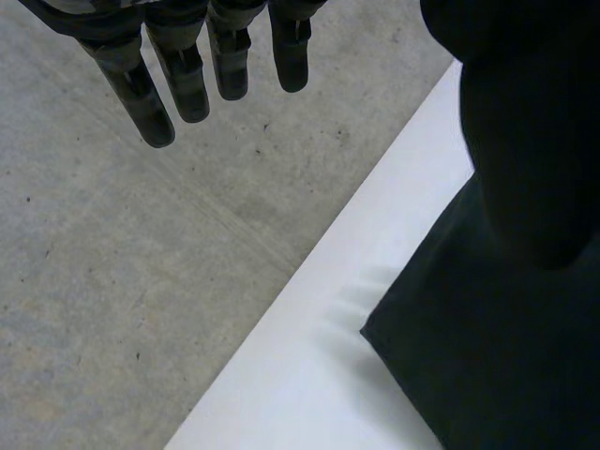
range to the surface at column 279, row 226 (cm): 53.2
the surface at column 159, row 307 observed depth (cm): 47.3
the surface at column 18, row 375 camera distance (cm): 41.9
the surface at column 382, row 198 depth estimate (cm): 45.4
lens-to-surface at column 14, row 103 distance (cm): 43.2
distance from the surface at column 103, row 362 to the surface at column 503, row 320 (cm): 45.1
measured depth of the surface at column 503, row 320 (cm): 18.2
